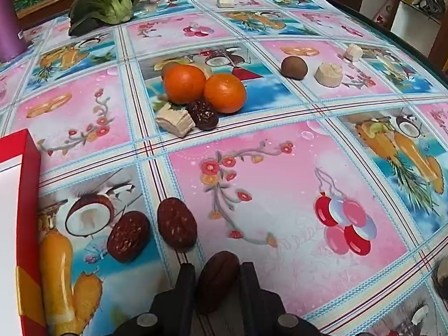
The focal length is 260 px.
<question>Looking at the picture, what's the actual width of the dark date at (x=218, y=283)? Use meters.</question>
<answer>0.016 m</answer>
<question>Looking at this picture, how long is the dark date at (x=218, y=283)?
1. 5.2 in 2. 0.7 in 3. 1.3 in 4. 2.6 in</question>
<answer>3</answer>
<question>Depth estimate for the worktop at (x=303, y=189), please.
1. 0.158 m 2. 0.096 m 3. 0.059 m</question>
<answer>1</answer>
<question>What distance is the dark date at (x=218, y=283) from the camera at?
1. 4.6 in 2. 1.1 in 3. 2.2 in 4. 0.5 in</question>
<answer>1</answer>
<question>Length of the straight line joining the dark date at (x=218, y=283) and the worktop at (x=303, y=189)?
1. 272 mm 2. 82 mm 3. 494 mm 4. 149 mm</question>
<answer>2</answer>
